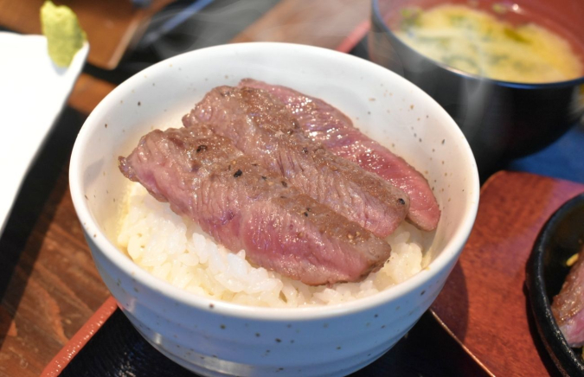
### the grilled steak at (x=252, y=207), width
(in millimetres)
26 mm.

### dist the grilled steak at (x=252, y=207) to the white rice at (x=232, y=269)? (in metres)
0.019 m.

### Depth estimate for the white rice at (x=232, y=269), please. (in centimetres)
20.6 cm.

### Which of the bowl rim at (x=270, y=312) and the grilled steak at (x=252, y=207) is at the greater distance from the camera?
The grilled steak.

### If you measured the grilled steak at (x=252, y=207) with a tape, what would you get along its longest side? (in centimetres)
8.1 cm.

